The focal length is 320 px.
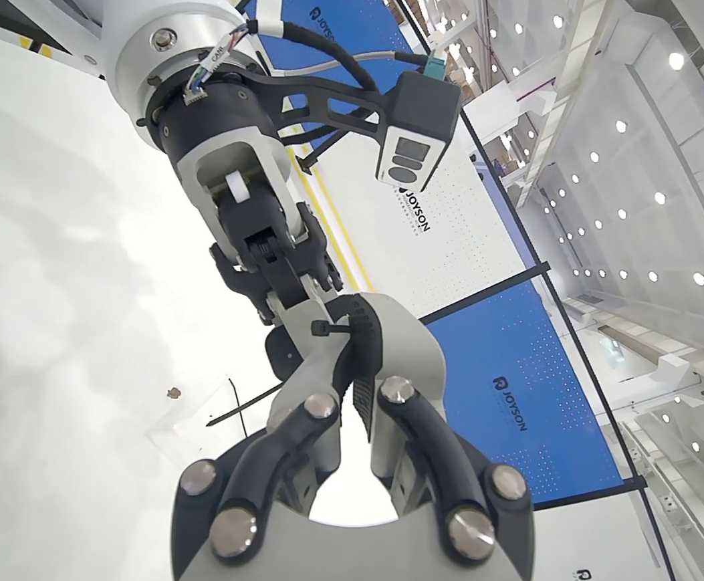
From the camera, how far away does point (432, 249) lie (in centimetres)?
178.9

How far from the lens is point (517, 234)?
1.660 metres

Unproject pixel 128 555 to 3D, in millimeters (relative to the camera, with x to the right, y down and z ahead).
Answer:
(-169, 200, 235)

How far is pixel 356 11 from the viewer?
1.637 meters

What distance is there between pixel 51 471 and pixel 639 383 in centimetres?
671.4

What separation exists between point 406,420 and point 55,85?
495 mm

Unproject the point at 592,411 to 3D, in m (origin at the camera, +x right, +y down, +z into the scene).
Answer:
(1.366, 0.696, 1.769)

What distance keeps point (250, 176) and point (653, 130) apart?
6046 mm

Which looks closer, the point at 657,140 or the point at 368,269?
the point at 368,269

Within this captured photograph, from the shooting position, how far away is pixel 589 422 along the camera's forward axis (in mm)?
1796

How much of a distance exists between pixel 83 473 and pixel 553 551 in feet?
9.797

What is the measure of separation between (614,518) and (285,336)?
286.7 cm

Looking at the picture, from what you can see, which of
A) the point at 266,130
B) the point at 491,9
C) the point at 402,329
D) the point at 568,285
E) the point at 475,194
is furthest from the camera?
the point at 568,285

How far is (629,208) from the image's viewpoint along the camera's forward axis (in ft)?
16.571

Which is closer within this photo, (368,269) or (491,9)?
(368,269)

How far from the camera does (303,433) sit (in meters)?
0.074

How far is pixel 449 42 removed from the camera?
5.325m

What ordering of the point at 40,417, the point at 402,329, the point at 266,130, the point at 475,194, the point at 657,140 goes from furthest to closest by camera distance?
the point at 657,140 → the point at 475,194 → the point at 40,417 → the point at 266,130 → the point at 402,329

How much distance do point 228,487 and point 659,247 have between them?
688.9cm

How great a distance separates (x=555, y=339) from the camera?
1.728m

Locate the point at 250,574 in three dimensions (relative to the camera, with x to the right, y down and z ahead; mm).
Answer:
(-17, 47, 53)

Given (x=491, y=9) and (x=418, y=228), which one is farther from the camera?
(x=491, y=9)

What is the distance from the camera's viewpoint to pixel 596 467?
1.861 meters
